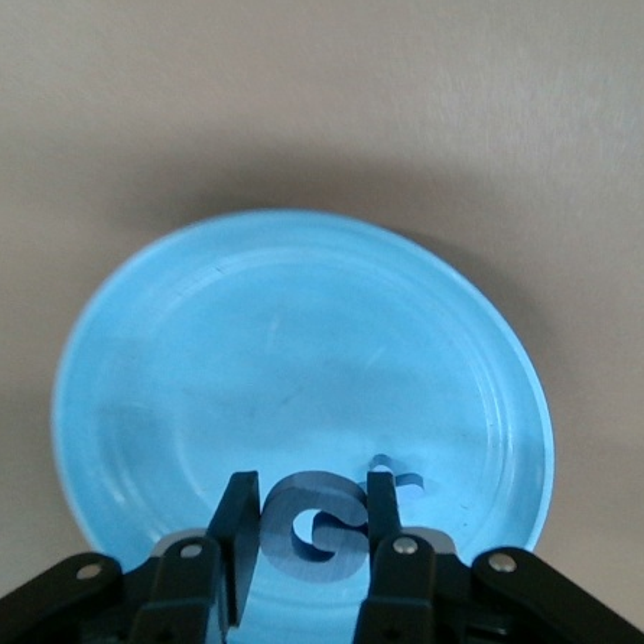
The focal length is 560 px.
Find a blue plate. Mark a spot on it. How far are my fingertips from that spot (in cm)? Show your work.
Where the fingertips would meet: pixel (311, 503), depth ≈ 16.4 cm
Blue plate: pixel (276, 344), depth ≈ 22.9 cm
Forward = object depth − fingertip depth = 22.9 − 16.4 = 6.5 cm
Right of the fingertips ≈ -1.9 cm
Down from the fingertips ≈ -4.1 cm
Distance = √(forward² + right² + down²) = √(6.5² + (-1.9)² + (-4.1)²) = 7.9 cm
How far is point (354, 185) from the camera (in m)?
0.214
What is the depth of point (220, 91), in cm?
21.1
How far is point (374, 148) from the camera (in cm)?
21.0
